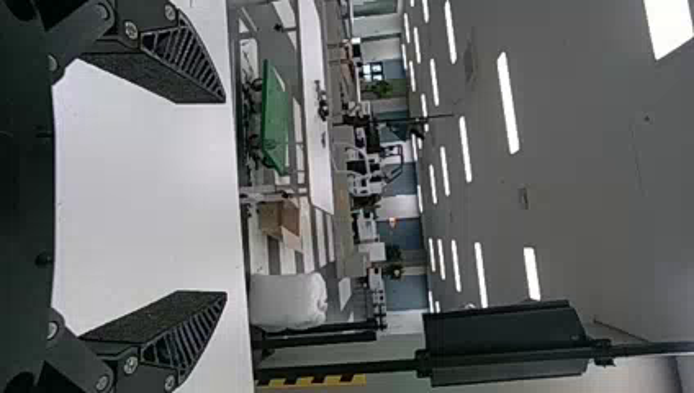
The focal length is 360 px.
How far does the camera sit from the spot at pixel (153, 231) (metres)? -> 0.431 metres
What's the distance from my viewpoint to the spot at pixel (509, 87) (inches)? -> 171.0 inches
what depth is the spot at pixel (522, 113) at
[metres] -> 4.081 metres
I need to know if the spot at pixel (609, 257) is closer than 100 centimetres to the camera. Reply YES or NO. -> NO
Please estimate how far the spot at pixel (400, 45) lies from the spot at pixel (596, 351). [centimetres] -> 934.2 centimetres
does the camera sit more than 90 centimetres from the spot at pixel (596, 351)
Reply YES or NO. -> YES
